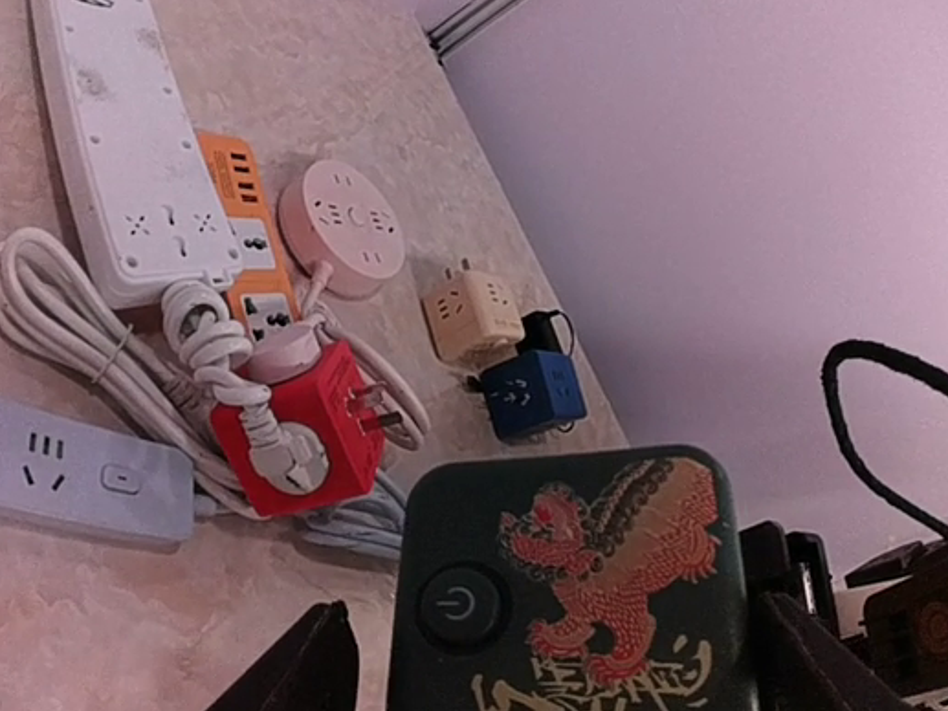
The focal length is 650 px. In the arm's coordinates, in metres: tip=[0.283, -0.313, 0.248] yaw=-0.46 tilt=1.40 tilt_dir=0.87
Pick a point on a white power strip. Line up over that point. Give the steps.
White power strip: at (149, 215)
Spot straight below the gripper: (549, 633)
Gap right in the image ≈ -0.074 m
Gap up in the image ≈ 0.197 m
Image right, in the arm's axes = (cos(yaw), sin(yaw)) = (cos(-0.46), sin(-0.46)) = (0.896, -0.444)
Image up, in the arm's axes = (-sin(yaw), cos(yaw)) = (0.444, 0.896)
Move = gap right · image right + gap up · image up = -0.074 · (0.896, -0.444) + 0.197 · (0.444, 0.896) = (0.021, 0.209) m
Target = tip + move = (0.283, -0.313) + (0.021, 0.209) = (0.304, -0.104) m
Distance to move = √(0.021² + 0.209²) = 0.210 m
Lined up before moving (within 0.02 m)? 0.210 ≥ 0.02, so no
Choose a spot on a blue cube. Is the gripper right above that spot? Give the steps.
Blue cube: at (532, 393)
Spot straight below the gripper: (549, 633)
Gap right in the image ≈ 0.235 m, ignoring height (the point only appears left of the landing spot because of the viewpoint)
Gap up in the image ≈ 0.301 m
Image right, in the arm's axes = (cos(yaw), sin(yaw)) = (cos(-0.46), sin(-0.46)) = (0.896, -0.444)
Image up, in the arm's axes = (-sin(yaw), cos(yaw)) = (0.444, 0.896)
Move = gap right · image right + gap up · image up = 0.235 · (0.896, -0.444) + 0.301 · (0.444, 0.896) = (0.344, 0.165) m
Target = tip + move = (0.283, -0.313) + (0.344, 0.165) = (0.627, -0.148) m
Distance to move = √(0.344² + 0.165²) = 0.382 m
Lined up (within 0.02 m)? 0.382 ≥ 0.02, so no
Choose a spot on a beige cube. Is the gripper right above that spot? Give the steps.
Beige cube: at (472, 312)
Spot straight below the gripper: (549, 633)
Gap right in the image ≈ 0.158 m, ignoring height (the point only appears left of the landing spot because of the viewpoint)
Gap up in the image ≈ 0.329 m
Image right, in the arm's axes = (cos(yaw), sin(yaw)) = (cos(-0.46), sin(-0.46)) = (0.896, -0.444)
Image up, in the arm's axes = (-sin(yaw), cos(yaw)) = (0.444, 0.896)
Move = gap right · image right + gap up · image up = 0.158 · (0.896, -0.444) + 0.329 · (0.444, 0.896) = (0.288, 0.225) m
Target = tip + move = (0.283, -0.313) + (0.288, 0.225) = (0.571, -0.088) m
Distance to move = √(0.288² + 0.225²) = 0.365 m
Lined up (within 0.02 m)? 0.365 ≥ 0.02, so no
